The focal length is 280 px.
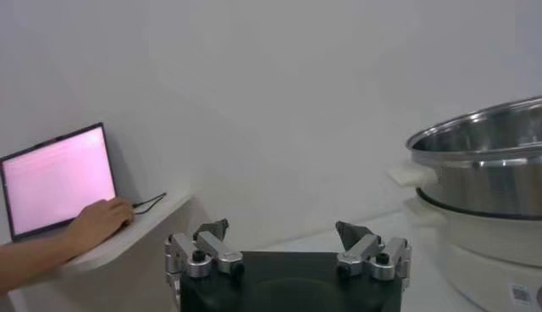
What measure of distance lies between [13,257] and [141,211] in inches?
12.06

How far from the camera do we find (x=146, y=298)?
0.836 m

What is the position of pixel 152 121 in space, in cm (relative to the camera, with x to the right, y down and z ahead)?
(-32.1, -9.5, 74.7)

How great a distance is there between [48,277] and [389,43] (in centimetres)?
78.7

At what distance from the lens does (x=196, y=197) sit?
2.518 ft

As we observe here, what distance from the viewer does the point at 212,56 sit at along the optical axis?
694 millimetres

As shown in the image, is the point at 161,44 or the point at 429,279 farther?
the point at 161,44

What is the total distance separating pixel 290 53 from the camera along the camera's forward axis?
66.8 centimetres

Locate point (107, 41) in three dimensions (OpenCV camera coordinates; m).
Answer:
(-0.430, -0.303, 0.722)

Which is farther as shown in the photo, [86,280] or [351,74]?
[86,280]

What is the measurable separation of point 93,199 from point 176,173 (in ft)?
0.742

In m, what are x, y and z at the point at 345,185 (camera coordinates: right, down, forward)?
(0.185, 0.071, 0.707)

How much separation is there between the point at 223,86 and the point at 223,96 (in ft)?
0.083

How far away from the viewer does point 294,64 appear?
2.204 feet

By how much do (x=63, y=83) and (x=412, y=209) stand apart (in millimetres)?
902

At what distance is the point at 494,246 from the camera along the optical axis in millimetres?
306

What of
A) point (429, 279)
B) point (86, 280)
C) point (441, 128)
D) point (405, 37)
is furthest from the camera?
point (86, 280)

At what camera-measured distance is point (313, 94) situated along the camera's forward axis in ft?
2.228

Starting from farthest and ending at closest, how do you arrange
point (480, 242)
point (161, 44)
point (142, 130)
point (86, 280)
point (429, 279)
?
point (86, 280) → point (142, 130) → point (161, 44) → point (429, 279) → point (480, 242)

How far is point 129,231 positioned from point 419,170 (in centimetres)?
50.6

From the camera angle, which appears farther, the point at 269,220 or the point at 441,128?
the point at 269,220

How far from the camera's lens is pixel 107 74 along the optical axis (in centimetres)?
74.0

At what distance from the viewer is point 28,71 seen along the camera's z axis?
0.768m
